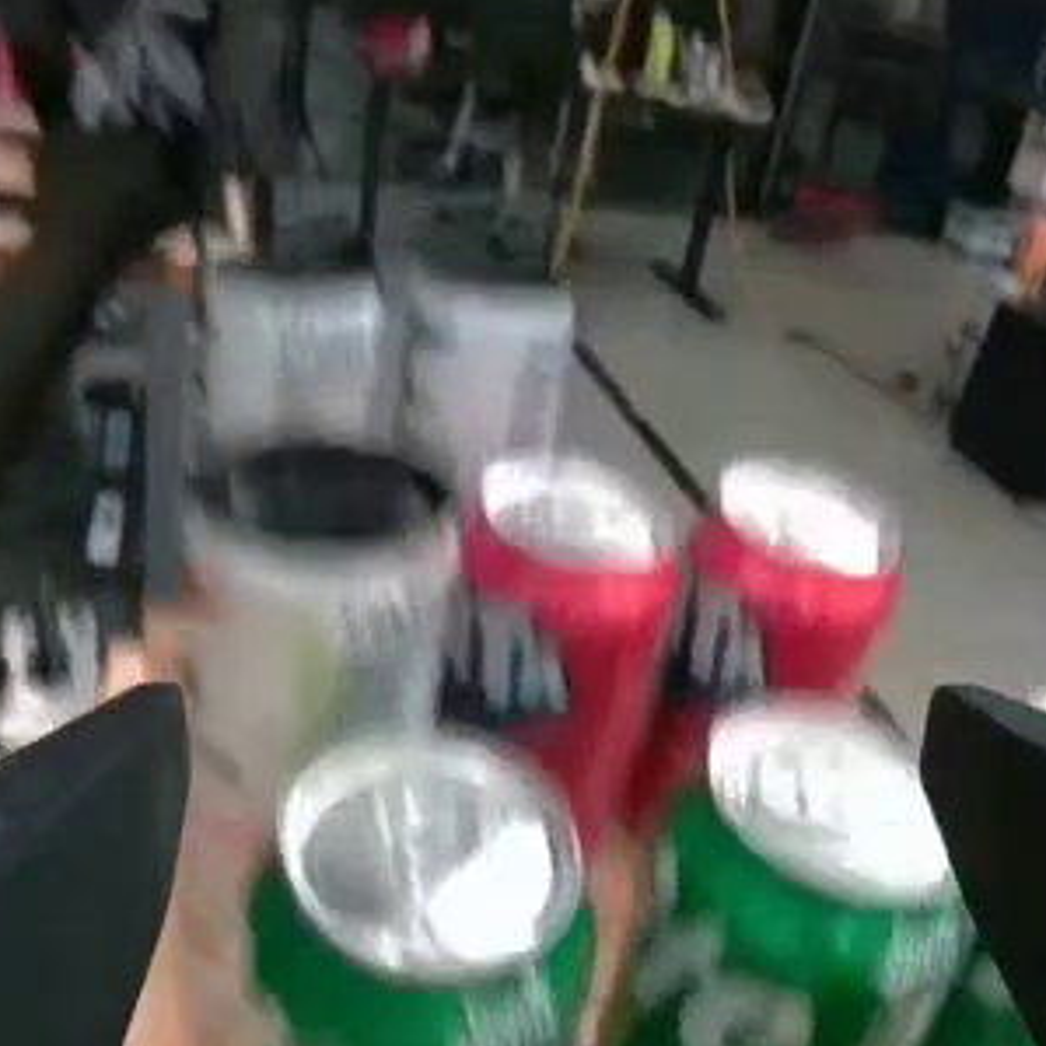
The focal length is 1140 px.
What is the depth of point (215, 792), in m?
0.248
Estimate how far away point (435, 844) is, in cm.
19.6
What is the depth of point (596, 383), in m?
3.633
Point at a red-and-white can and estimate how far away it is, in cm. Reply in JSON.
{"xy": [792, 543], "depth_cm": 32.3}
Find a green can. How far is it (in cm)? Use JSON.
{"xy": [809, 928], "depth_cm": 20.4}
